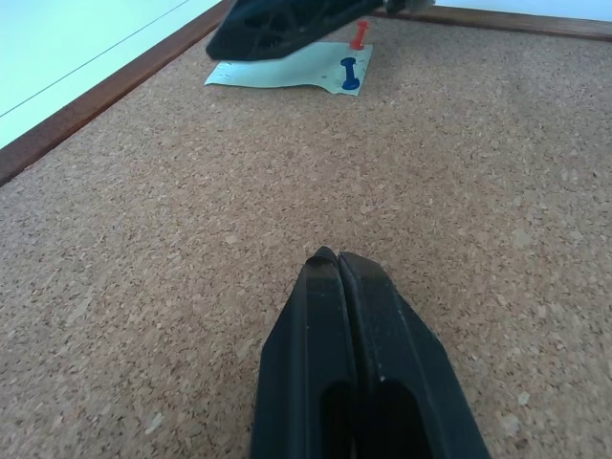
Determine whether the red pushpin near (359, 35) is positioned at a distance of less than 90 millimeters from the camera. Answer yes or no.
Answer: no
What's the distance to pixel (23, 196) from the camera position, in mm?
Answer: The estimated depth of pixel (23, 196) from the camera is 139 millimeters.
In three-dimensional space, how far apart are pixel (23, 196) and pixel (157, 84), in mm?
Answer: Taking depth into account, pixel (23, 196) and pixel (157, 84) are 83 millimeters apart.
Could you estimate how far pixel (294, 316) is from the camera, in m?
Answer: The estimated depth of pixel (294, 316) from the camera is 0.074 meters.
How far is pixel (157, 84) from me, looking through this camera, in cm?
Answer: The distance between the lens and pixel (157, 84) is 18.7 centimeters.
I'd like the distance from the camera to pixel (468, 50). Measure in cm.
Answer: Pixel (468, 50) sits 19.0 centimeters from the camera.
